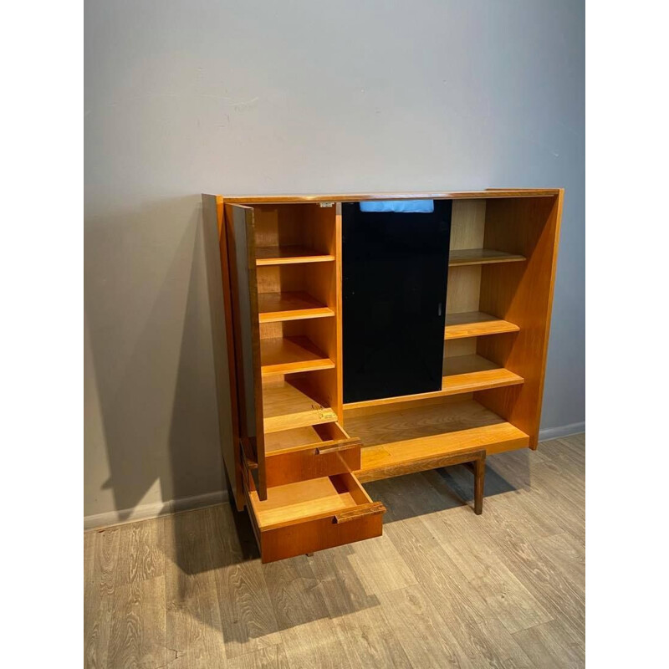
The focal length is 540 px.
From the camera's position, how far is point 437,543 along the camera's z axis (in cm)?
215

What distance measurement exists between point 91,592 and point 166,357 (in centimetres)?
88

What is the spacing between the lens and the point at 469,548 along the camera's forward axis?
2121mm

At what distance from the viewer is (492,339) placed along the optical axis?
100 inches

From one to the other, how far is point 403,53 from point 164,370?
5.28 ft

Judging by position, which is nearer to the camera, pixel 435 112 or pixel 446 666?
pixel 446 666

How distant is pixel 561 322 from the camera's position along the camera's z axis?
110 inches

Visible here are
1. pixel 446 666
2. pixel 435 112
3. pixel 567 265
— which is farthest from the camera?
pixel 567 265

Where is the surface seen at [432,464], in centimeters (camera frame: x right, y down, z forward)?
(40, 53, 219)

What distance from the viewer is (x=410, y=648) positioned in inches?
66.2

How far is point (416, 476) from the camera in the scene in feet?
8.55

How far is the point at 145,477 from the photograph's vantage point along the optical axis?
2.28 meters

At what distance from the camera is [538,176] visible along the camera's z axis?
2.55 meters

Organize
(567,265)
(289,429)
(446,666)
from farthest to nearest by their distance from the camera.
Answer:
(567,265)
(289,429)
(446,666)

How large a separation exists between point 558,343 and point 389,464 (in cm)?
127

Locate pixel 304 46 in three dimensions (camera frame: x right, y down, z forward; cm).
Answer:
(-11, -110, 205)

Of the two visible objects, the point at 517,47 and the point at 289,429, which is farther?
the point at 517,47

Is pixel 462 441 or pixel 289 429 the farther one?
pixel 462 441

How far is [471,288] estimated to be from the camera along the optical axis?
2555mm

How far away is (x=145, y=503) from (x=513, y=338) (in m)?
1.75

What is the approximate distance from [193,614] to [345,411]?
100 centimetres

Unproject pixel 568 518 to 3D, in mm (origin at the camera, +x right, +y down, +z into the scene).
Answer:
(1000, 785, 2305)

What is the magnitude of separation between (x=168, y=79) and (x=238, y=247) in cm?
84
